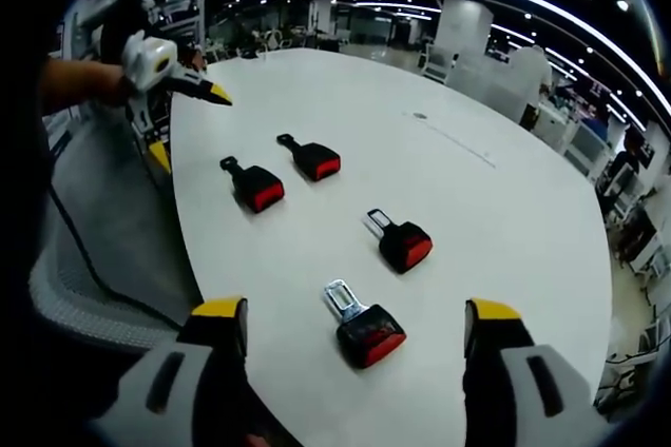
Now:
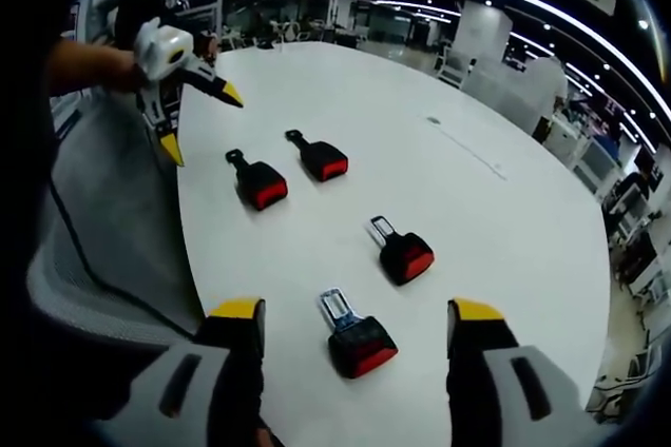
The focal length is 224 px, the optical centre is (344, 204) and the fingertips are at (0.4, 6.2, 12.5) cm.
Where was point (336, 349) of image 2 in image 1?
[344, 340]
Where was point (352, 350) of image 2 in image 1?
[361, 340]
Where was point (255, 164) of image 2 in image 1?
[250, 169]
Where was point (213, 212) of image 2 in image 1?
[212, 217]
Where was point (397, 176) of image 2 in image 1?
[389, 171]
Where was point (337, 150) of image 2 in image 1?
[329, 149]
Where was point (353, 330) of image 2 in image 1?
[360, 319]
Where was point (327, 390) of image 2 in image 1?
[337, 381]
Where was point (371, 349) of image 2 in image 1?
[380, 337]
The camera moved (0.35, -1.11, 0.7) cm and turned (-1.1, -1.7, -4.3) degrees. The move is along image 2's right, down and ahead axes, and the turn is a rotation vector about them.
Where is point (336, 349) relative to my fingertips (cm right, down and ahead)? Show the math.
Match in image 1: (344, 340)
Lens distortion: too large to triangulate
Depth ~ 15.9 cm
Right of the camera ~ -0.7 cm
Down from the camera ~ 12.2 cm
From the fingertips = (right, down, depth) - fingertips = (-0.7, 12.2, 15.9) - (0.4, 6.2, 12.5) = (-1.1, 6.0, 3.4) cm
Would closing now pinch that exact spot? no
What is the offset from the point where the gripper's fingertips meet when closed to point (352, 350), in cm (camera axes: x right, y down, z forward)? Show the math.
Match in image 1: (361, 340)
Lens distortion: too large to triangulate
Depth ~ 15.2 cm
Right of the camera ~ 0.6 cm
Down from the camera ~ 11.7 cm
From the fingertips = (right, down, depth) - fingertips = (0.6, 11.7, 15.2) - (0.4, 6.2, 12.5) = (0.2, 5.5, 2.7) cm
Would closing now pinch that exact spot? no
